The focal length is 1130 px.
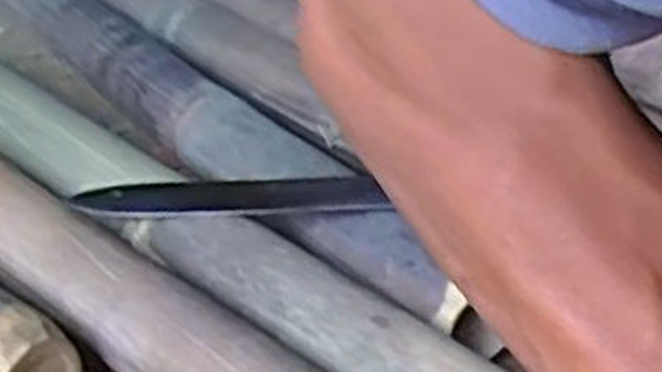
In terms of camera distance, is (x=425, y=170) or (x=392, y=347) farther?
(x=392, y=347)

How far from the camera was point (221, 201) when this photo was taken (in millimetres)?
647

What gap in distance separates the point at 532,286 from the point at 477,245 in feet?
0.052

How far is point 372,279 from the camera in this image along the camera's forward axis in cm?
59.4

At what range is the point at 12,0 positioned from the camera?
1043 mm

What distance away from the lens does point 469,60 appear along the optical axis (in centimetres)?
25.3

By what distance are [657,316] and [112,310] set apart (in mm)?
375

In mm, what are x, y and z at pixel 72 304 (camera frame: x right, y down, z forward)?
(-131, 61, 591)

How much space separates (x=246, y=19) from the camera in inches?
36.96

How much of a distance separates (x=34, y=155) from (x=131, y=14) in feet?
0.792

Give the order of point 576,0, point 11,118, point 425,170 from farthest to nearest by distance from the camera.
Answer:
point 11,118 → point 425,170 → point 576,0

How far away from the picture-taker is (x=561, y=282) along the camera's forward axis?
0.242 meters

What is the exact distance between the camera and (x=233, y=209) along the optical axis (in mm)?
630

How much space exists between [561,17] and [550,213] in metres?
0.042

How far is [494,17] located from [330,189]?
402 mm

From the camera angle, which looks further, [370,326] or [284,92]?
[284,92]

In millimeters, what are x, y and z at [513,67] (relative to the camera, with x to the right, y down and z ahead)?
(40, -26, 247)

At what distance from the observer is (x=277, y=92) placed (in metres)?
0.829

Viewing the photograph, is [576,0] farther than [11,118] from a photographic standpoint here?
No

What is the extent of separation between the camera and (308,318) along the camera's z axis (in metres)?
0.560

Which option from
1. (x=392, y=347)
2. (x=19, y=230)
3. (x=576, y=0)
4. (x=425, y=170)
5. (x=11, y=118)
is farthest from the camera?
(x=11, y=118)

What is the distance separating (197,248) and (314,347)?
110mm

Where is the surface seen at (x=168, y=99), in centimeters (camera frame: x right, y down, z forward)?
(-10.9, -5.9, 79.2)
